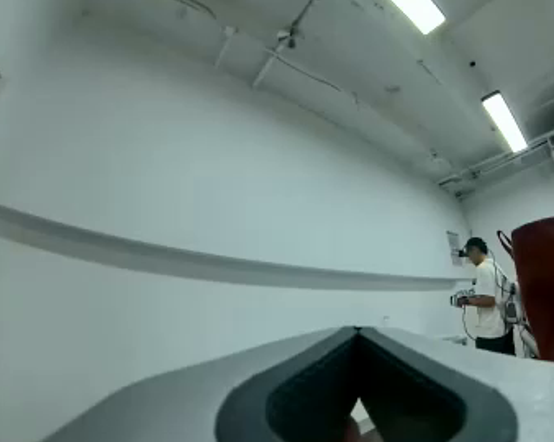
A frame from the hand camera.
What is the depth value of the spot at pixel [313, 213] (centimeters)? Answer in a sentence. The spot at pixel [313, 213] lies at roughly 204.1 cm from the camera.
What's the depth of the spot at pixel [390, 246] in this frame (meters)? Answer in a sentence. The spot at pixel [390, 246] lies at roughly 2.359 m from the camera.
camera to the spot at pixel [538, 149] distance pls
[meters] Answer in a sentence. The spot at pixel [538, 149] lies at roughly 2.157 m from the camera.
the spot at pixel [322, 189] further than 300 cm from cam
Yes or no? no
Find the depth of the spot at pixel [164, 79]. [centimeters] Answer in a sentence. The camera is separated from the spot at pixel [164, 79] by 177.2 cm.
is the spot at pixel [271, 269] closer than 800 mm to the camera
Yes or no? no
